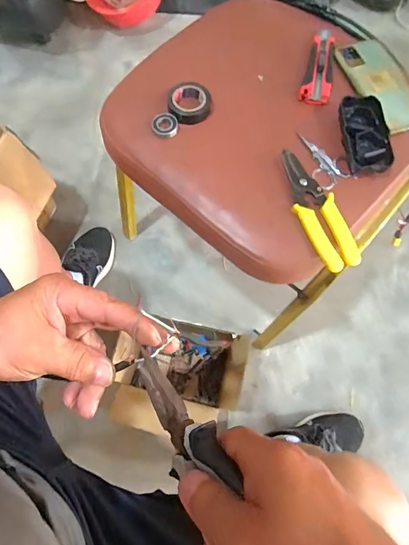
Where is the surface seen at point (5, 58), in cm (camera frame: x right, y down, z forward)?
(-60.1, -64.5, 113.1)

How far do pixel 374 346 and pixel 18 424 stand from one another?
71.4cm

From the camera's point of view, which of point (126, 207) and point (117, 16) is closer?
point (126, 207)

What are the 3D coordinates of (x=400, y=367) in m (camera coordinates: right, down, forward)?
(0.411, 0.198, 0.866)

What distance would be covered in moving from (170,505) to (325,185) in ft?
1.353

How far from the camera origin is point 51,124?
0.983m

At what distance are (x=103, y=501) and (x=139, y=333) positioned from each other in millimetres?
267

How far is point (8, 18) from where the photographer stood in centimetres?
112.1

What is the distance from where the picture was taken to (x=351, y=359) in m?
0.846

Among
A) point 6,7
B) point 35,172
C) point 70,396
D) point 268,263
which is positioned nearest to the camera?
point 70,396

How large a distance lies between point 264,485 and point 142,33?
1.311 m

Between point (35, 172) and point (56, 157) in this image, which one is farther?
point (56, 157)

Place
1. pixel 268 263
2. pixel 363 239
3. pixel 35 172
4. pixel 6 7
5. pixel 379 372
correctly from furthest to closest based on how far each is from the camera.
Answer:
pixel 6 7
pixel 379 372
pixel 35 172
pixel 363 239
pixel 268 263

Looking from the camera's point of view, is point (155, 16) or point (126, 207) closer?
point (126, 207)

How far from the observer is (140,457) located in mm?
774

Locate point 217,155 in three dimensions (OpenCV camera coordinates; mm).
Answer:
(17, -158, 524)

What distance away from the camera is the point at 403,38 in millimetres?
1165

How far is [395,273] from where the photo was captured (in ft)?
3.030

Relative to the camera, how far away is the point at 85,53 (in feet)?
3.670

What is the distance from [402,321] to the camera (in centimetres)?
89.0

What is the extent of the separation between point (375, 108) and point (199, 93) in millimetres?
226

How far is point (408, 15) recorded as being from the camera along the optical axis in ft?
3.853

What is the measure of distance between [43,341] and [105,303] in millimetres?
48
